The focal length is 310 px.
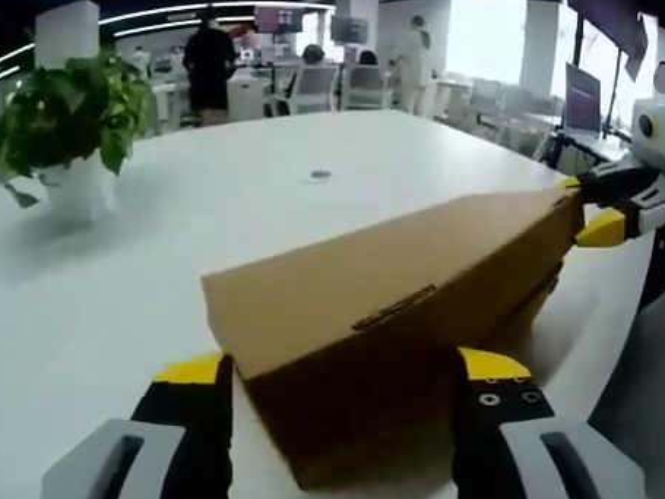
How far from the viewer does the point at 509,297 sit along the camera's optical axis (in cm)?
13.9

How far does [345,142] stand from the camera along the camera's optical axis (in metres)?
0.81

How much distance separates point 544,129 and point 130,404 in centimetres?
272.7

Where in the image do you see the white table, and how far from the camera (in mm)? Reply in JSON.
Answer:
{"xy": [84, 294], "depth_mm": 305}

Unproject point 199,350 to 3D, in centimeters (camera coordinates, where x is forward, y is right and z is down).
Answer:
(27.0, -12.9, 10.0)

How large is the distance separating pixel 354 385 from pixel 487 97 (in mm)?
5085

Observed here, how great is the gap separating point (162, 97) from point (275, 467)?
3.40m

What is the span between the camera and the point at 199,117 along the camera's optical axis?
8.238 feet

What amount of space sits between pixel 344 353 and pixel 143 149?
0.94m

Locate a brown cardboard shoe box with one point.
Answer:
(376, 309)

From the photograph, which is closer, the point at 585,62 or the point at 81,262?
the point at 81,262

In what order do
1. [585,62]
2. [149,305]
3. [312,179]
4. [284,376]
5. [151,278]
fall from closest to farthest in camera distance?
[284,376] < [149,305] < [151,278] < [312,179] < [585,62]

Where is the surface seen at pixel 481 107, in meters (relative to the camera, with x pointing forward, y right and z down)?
(4.044, 2.330, -2.169)

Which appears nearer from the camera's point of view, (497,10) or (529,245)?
(529,245)

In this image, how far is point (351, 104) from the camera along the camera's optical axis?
126.58 inches

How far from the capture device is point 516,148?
225.5 cm

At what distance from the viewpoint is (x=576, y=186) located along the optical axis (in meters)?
0.23

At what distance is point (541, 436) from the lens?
5.3 centimetres

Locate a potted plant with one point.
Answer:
(69, 119)

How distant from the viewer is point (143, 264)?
367 mm
